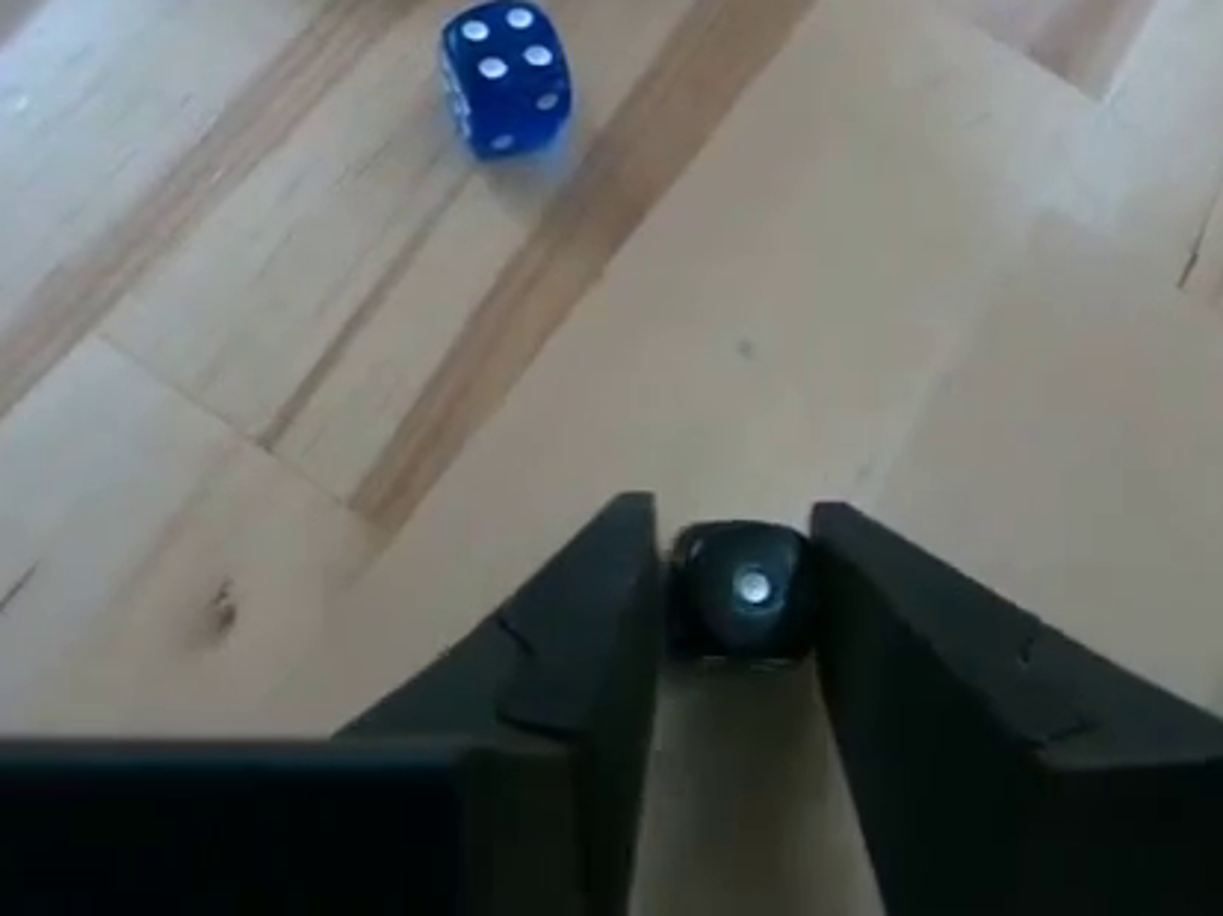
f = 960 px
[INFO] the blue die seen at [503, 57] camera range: 0.11m
